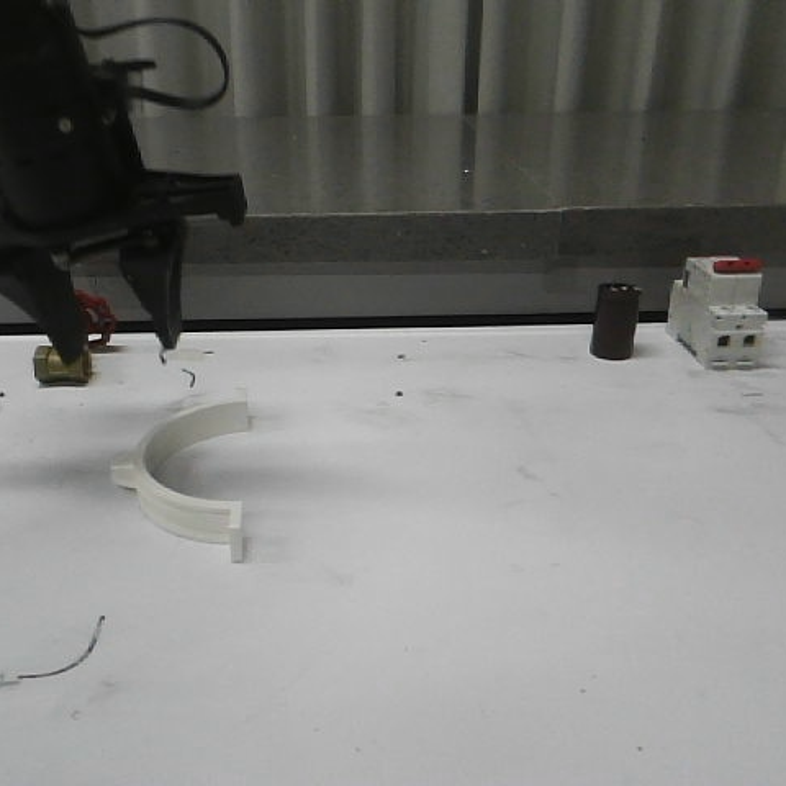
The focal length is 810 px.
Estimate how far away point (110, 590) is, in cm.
36.6
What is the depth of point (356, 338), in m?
0.648
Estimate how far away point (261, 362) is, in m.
0.604
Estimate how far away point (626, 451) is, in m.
0.475
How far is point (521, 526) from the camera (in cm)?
40.6
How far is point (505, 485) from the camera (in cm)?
44.0
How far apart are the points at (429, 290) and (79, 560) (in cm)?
37.2
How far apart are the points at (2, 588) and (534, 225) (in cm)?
44.5
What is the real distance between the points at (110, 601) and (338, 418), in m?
0.205
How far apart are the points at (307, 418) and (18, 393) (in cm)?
20.5
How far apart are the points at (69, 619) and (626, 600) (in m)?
0.243
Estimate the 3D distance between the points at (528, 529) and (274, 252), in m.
0.320
